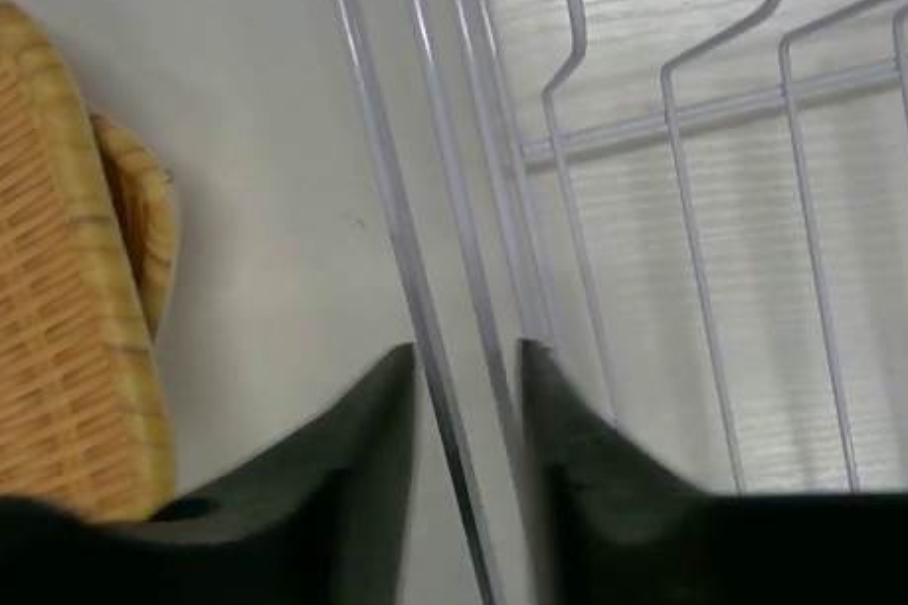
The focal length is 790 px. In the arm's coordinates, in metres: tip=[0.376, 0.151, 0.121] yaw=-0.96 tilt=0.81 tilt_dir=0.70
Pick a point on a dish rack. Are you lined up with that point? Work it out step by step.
Dish rack: pixel (414, 277)
Where the gripper would land if lowered vertically: (510, 301)
Gap right in the image: about -0.030 m
Gap up in the image: about 0.008 m
Image right, in the arm's axes = (cos(yaw), sin(yaw)) = (cos(-0.96), sin(-0.96)) = (0.574, -0.819)
Image up, in the arm's axes = (-sin(yaw), cos(yaw)) = (0.819, 0.574)
Move = gap right * image right + gap up * image up = -0.030 * (0.574, -0.819) + 0.008 * (0.819, 0.574) = (-0.011, 0.029) m
New position = tip + move = (0.376, 0.151) + (-0.011, 0.029) = (0.365, 0.180) m
Distance to move = sqrt((-0.011)^2 + 0.029^2) = 0.031 m
Lined up (within 0.02 m)? 0.031 >= 0.02, so no
